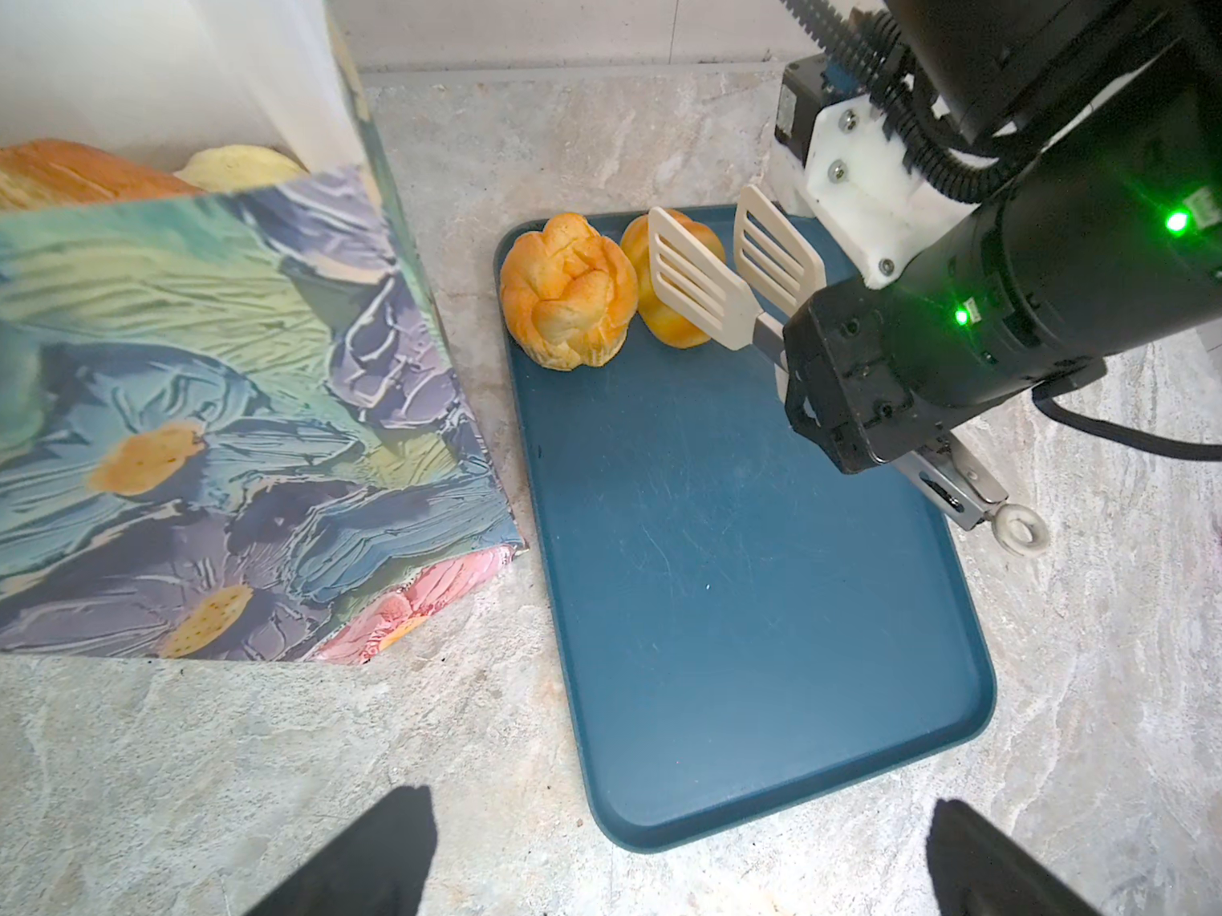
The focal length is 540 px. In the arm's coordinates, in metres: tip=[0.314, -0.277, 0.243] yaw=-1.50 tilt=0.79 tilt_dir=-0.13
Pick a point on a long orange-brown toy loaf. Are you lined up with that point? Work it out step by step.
Long orange-brown toy loaf: at (566, 276)
Going straight down, the gripper lands at: (599, 725)
Gap right in the image ~ -0.033 m
Gap up in the image ~ 0.243 m
Image right, in the arm's axes = (cos(yaw), sin(yaw)) = (cos(-1.50), sin(-1.50)) = (0.071, -0.997)
Image up, in the arm's axes = (-sin(yaw), cos(yaw)) = (0.997, 0.071)
Move = gap right * image right + gap up * image up = -0.033 * (0.071, -0.997) + 0.243 * (0.997, 0.071) = (0.240, 0.050) m
New position = tip + move = (0.314, -0.277) + (0.240, 0.050) = (0.554, -0.227) m
Length of the move = sqrt(0.240**2 + 0.050**2) = 0.245 m
Lined up (within 0.02 m)? 0.245 >= 0.02, so no
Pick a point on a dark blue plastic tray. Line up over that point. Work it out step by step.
Dark blue plastic tray: at (775, 650)
Going straight down, the gripper lands at: (599, 725)
Gap right in the image ~ 0.108 m
Gap up in the image ~ 0.039 m
Image right, in the arm's axes = (cos(yaw), sin(yaw)) = (cos(-1.50), sin(-1.50)) = (0.071, -0.997)
Image up, in the arm's axes = (-sin(yaw), cos(yaw)) = (0.997, 0.071)
Move = gap right * image right + gap up * image up = 0.108 * (0.071, -0.997) + 0.039 * (0.997, 0.071) = (0.047, -0.105) m
New position = tip + move = (0.314, -0.277) + (0.047, -0.105) = (0.361, -0.382) m
Length of the move = sqrt(0.047**2 + (-0.105)**2) = 0.115 m
Lined up before the move (within 0.02 m)? 0.115 >= 0.02, so no
